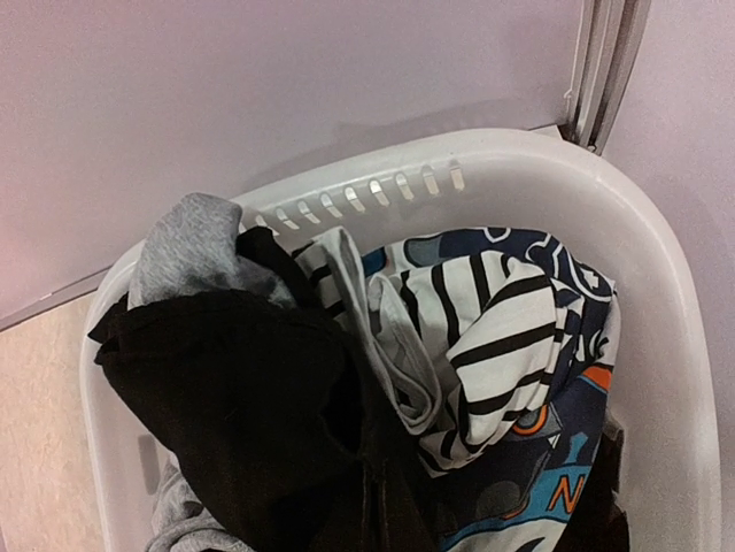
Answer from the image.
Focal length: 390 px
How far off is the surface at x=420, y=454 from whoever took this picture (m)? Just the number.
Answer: 0.155
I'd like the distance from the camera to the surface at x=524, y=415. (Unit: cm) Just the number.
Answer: 14.7
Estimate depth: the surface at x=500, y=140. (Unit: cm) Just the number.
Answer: 14.8
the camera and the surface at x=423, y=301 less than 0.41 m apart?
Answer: Yes
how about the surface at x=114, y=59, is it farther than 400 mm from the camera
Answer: No
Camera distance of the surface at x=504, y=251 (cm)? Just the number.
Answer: 16.3
